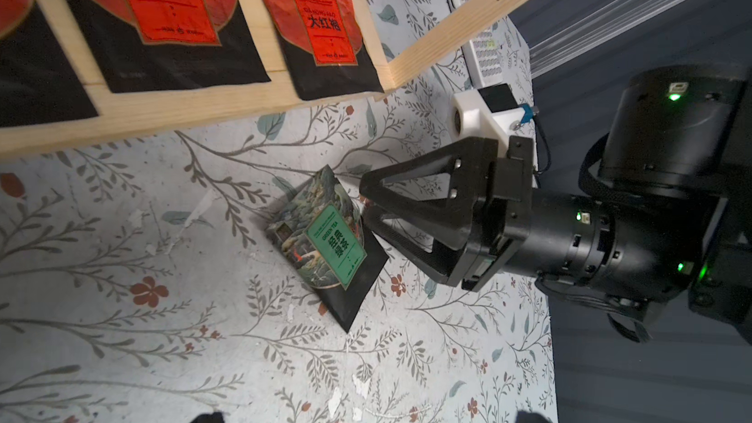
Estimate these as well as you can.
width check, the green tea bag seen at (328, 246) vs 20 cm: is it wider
no
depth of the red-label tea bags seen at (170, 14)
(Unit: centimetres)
approx. 14.3 cm
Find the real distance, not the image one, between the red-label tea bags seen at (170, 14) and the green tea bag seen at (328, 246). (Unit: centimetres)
approx. 13.9 cm
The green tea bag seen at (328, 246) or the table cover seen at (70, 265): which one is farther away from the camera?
the green tea bag
